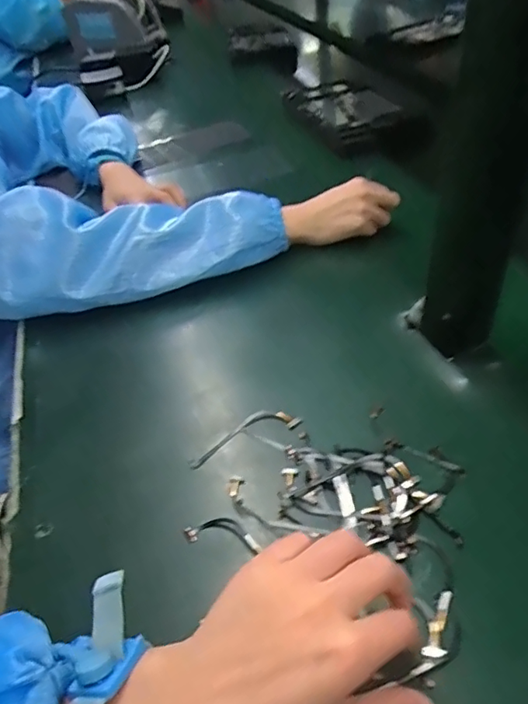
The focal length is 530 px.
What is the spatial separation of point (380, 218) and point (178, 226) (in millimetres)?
225

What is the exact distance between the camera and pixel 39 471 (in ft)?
1.318

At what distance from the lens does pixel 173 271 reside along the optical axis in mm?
541

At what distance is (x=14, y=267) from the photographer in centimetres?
55.4

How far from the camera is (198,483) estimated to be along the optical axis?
0.383m

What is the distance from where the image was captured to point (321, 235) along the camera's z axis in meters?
0.593

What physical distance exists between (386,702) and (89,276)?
440 mm

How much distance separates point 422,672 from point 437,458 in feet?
0.458

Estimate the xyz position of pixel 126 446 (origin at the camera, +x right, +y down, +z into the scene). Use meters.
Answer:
(-0.108, 0.075, 0.421)

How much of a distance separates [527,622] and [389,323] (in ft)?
0.861

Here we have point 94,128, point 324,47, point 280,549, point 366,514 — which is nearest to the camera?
point 280,549

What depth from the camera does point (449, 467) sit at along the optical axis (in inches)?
14.54

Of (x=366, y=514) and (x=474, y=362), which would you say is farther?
(x=474, y=362)

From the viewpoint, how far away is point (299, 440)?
0.398m

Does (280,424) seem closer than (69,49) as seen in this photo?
Yes

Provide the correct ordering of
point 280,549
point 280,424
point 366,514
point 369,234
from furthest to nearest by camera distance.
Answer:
point 369,234 > point 280,424 > point 366,514 > point 280,549

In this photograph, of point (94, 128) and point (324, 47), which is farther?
point (324, 47)

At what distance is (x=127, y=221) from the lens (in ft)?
1.828

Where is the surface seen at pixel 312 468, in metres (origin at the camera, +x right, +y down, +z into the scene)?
(0.035, 0.083, 0.380)

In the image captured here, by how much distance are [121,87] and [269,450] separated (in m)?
1.234

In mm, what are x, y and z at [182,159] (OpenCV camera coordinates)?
(-132, -310, 857)

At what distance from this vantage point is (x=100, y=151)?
79.5cm

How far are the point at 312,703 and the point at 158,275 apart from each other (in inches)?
16.10
